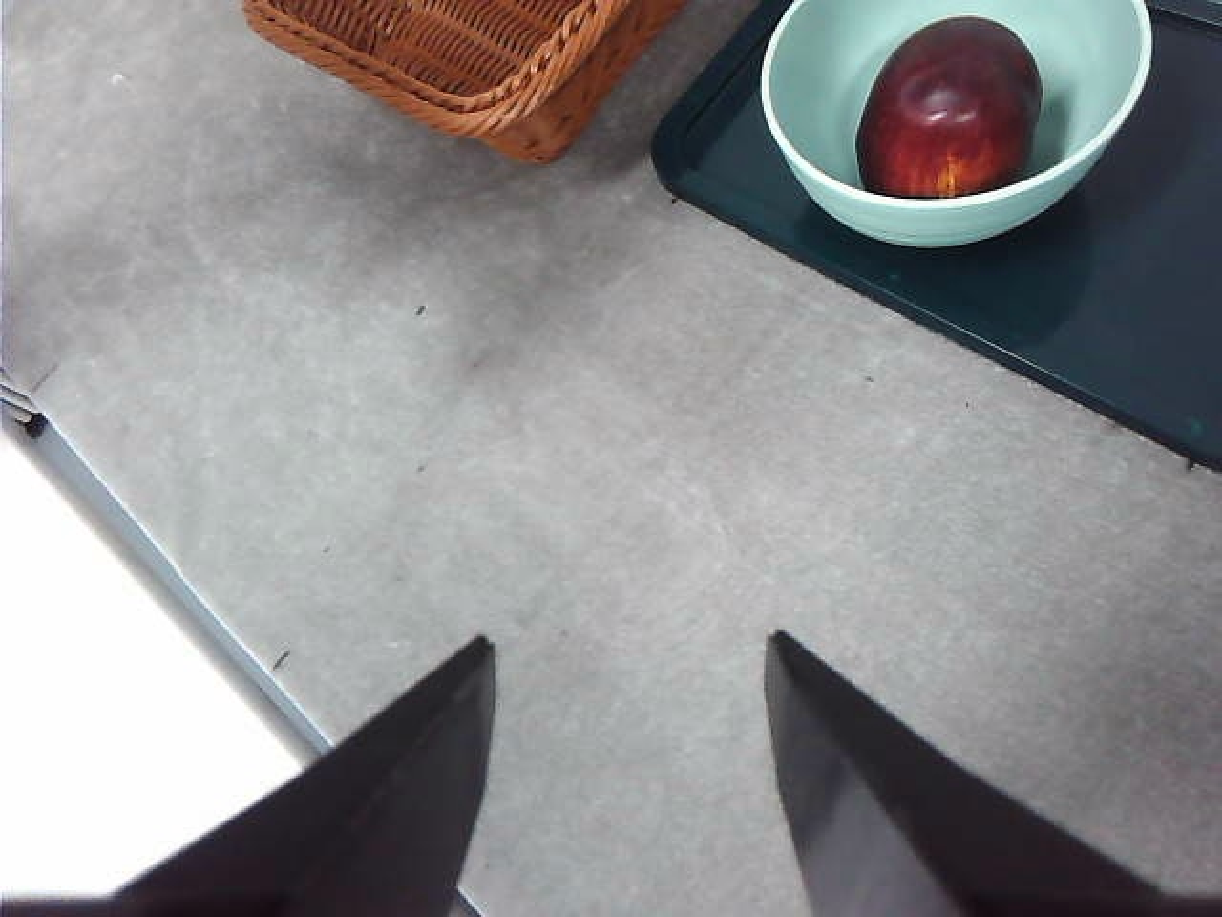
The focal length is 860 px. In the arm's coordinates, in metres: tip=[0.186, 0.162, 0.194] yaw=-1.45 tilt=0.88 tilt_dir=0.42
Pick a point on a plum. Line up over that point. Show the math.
Plum: pixel (949, 107)
Where the gripper would land: (803, 782)
Error right in the picture ≈ 0.072 m
Error up in the picture ≈ 0.193 m
Picture right, in the arm's axes = (cos(yaw), sin(yaw)) = (cos(-1.45), sin(-1.45)) = (0.121, -0.993)
Picture up, in the arm's axes = (-sin(yaw), cos(yaw)) = (0.993, 0.121)
Move = error right * picture right + error up * picture up = 0.072 * (0.121, -0.993) + 0.193 * (0.993, 0.121) = (0.200, -0.048) m
Target = tip + move = (0.186, 0.162) + (0.200, -0.048) = (0.386, 0.114) m
Length of the move = sqrt(0.200^2 + (-0.048)^2) = 0.206 m
Lined up already (within 0.02 m)? 0.206 >= 0.02, so no
